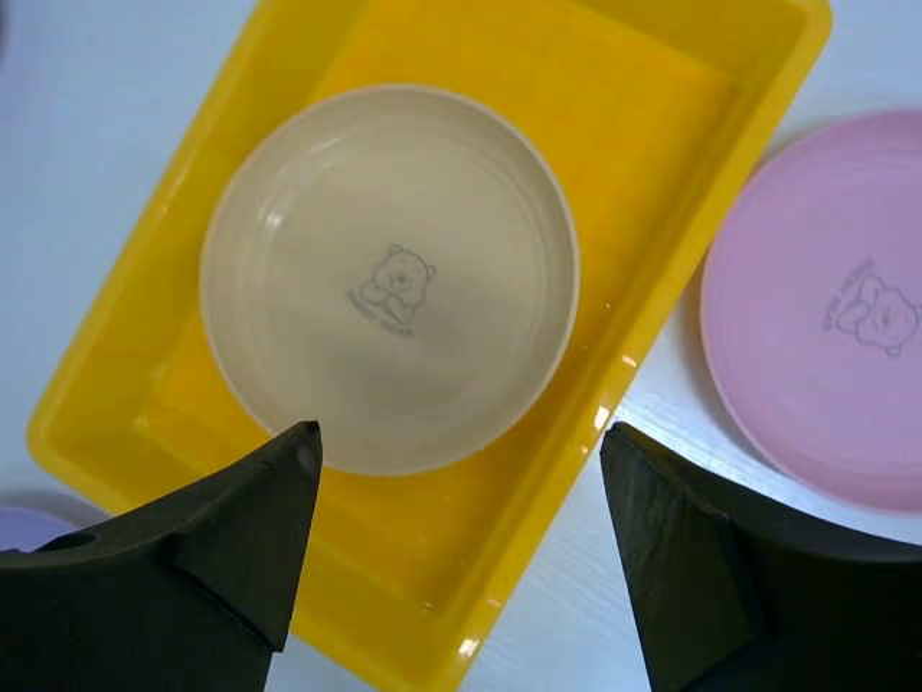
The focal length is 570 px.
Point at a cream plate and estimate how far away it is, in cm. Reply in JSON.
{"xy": [389, 274], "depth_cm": 31.1}
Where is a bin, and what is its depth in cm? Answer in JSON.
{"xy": [656, 159], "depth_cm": 30.7}
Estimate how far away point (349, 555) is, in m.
0.316
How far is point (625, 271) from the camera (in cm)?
30.5
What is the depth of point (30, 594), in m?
0.050
